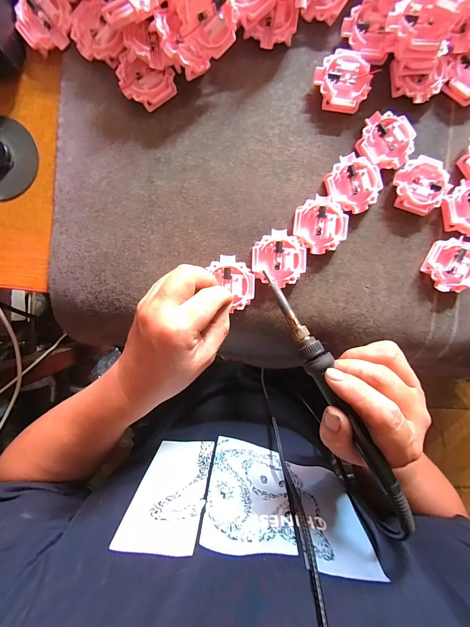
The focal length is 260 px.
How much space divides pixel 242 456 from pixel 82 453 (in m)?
0.165

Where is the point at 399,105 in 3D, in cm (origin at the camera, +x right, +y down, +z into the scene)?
(17.1, -21.5, 27.3)

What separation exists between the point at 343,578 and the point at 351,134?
1.256ft

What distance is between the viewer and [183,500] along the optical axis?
0.780 feet

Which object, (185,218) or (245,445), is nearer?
(185,218)

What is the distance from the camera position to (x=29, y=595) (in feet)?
0.584

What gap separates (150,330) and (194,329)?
0.110 ft

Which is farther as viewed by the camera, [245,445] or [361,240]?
[245,445]

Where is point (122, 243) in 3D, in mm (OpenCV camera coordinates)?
(-113, -71, 265)

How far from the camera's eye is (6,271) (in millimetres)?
267

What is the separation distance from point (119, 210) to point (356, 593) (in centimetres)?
36.6

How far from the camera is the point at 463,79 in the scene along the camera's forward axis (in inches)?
10.38

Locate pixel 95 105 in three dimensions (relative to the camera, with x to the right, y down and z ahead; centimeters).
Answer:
(-13.9, -20.7, 26.3)

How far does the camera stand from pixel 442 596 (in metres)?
0.194

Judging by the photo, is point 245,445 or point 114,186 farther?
point 245,445

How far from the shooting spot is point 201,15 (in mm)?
223

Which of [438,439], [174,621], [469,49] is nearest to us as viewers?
[174,621]

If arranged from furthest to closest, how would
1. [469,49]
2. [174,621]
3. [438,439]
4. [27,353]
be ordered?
[438,439], [27,353], [469,49], [174,621]

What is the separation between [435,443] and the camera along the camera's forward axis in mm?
1030

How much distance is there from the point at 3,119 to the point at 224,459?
16.55 inches

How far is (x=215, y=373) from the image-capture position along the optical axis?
52.2 centimetres

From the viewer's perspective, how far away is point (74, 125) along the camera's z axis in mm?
262

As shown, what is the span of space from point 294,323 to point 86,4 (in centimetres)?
35.1
